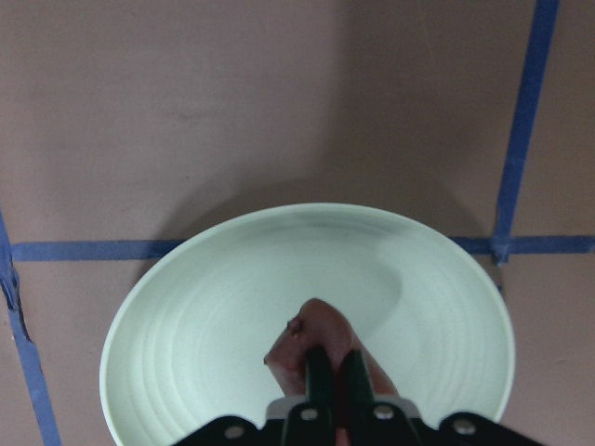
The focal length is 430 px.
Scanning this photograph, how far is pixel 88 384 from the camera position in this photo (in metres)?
0.231

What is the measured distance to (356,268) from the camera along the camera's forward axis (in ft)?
0.680

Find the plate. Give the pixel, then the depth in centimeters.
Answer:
(205,325), 21.3 centimeters

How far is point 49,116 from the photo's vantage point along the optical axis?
0.179m

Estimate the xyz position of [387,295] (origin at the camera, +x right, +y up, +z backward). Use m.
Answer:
(0.043, -0.035, -0.214)

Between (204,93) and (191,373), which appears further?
(191,373)

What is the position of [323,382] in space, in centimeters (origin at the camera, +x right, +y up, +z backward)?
(0.7, -4.9, -13.3)

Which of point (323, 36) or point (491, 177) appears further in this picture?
point (491, 177)

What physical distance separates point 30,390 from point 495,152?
26.6 cm

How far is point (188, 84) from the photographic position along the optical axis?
177 millimetres

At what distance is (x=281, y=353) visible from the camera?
147 millimetres

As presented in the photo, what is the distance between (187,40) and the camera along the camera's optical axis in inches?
6.73

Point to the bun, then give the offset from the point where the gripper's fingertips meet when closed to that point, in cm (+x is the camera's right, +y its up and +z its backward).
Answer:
(311, 338), offset (-0.8, 1.8, 0.9)

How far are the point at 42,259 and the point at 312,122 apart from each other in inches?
5.54

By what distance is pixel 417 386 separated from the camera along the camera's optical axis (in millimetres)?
232

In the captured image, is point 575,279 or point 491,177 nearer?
point 491,177

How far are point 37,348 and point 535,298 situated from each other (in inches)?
10.25

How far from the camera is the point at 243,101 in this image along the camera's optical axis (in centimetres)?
18.1

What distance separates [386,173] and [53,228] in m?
0.154
